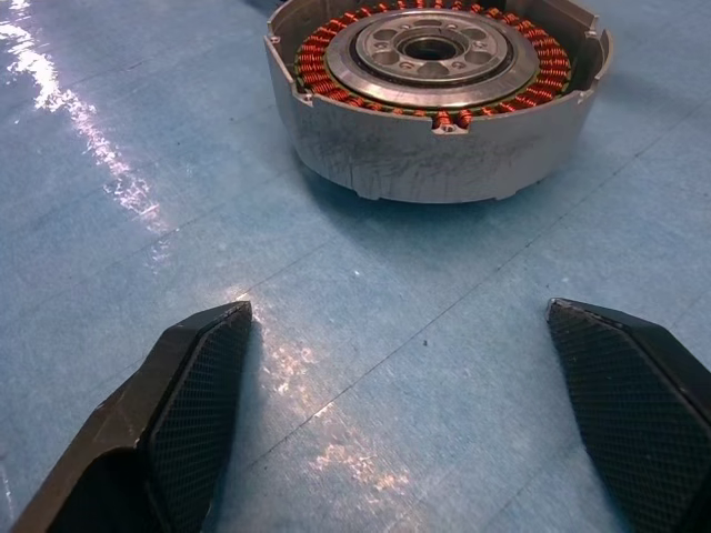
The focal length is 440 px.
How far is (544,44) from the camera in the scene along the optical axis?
13.0cm

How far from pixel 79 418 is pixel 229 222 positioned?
62 mm

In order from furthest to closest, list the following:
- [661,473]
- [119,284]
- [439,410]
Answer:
[119,284]
[439,410]
[661,473]

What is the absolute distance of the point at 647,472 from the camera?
67 millimetres

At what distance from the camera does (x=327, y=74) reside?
12.3 cm

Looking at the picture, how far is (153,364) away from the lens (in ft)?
0.231

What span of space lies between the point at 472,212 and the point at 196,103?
0.113m

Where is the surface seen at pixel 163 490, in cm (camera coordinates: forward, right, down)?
(6.1, -2.7, 3.2)

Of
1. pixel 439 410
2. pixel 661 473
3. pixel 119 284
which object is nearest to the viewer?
pixel 661 473

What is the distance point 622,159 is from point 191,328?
0.452 feet

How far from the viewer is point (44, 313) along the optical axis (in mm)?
112

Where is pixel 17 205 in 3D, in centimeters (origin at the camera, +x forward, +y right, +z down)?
(13.8, -10.7, -2.0)

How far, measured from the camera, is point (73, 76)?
18.6 centimetres

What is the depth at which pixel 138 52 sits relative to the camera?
0.640ft

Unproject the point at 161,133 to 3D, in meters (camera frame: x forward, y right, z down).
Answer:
(0.157, -0.069, -0.048)

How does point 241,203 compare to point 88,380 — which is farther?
point 241,203

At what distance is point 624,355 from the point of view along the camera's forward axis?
0.073m

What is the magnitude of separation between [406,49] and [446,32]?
1.5cm

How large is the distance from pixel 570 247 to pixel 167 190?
12.1 cm

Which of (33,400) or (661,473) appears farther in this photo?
(33,400)

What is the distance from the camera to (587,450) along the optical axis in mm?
81

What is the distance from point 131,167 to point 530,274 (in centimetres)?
13.0

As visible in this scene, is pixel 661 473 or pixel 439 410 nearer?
pixel 661 473
